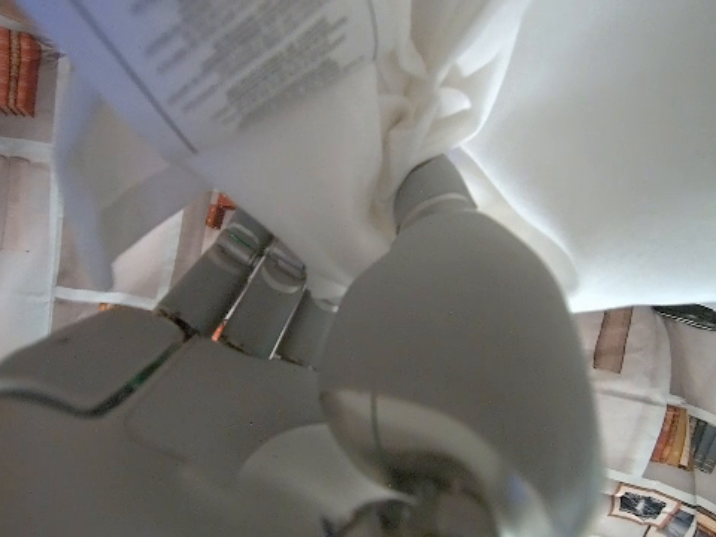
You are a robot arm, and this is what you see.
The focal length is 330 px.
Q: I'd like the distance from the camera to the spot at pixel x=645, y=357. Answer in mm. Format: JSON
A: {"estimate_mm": 646}
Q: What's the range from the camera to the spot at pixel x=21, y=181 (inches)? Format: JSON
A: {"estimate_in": 18.0}
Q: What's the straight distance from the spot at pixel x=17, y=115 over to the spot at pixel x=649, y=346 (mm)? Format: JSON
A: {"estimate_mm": 1096}
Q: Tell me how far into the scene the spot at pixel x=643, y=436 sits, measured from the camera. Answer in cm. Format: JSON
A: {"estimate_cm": 66.0}
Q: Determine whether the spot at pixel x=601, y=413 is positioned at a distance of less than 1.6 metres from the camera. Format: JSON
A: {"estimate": true}
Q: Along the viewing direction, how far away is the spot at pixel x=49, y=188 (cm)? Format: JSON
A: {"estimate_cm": 46.4}
